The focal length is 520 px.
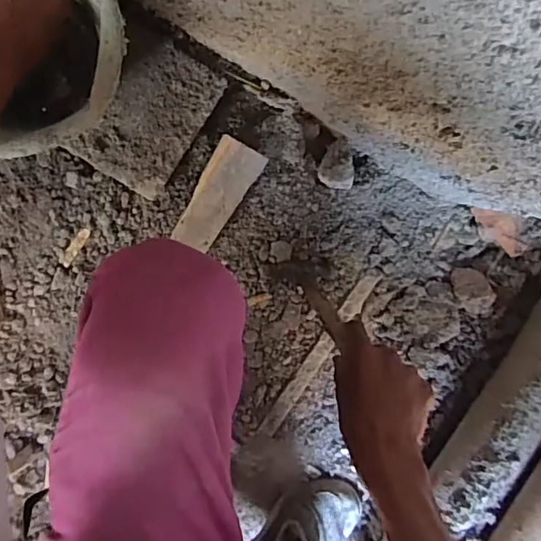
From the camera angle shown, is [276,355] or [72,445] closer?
[72,445]

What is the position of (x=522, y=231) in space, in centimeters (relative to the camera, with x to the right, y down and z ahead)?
(35.2, -6.0, 76.8)

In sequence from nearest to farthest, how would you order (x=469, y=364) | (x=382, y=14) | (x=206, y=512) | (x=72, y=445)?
(x=382, y=14)
(x=72, y=445)
(x=206, y=512)
(x=469, y=364)

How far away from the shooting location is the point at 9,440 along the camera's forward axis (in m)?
0.72

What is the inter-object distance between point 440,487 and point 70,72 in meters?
0.71

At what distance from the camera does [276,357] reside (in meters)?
0.76

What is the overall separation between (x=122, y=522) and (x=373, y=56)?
400 millimetres

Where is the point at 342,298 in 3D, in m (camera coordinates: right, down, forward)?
(0.098, 0.034, 0.753)

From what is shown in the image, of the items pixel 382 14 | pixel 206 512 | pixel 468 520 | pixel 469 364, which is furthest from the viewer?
pixel 469 364

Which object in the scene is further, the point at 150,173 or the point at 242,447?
the point at 242,447

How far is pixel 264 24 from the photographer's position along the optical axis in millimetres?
419

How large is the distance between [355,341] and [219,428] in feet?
0.53

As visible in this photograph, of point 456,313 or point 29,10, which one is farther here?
point 456,313

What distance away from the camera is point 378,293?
2.514 feet

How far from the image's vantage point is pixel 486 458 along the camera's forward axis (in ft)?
2.44

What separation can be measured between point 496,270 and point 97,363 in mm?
614

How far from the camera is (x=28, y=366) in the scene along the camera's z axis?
2.307ft

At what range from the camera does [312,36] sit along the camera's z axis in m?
0.39

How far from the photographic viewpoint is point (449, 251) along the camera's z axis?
2.553 feet

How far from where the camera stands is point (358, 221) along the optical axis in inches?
28.39

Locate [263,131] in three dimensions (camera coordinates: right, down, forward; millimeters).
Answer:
(-10, -183, 659)

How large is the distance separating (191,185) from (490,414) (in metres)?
0.51

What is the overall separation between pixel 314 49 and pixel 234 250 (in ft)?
1.12
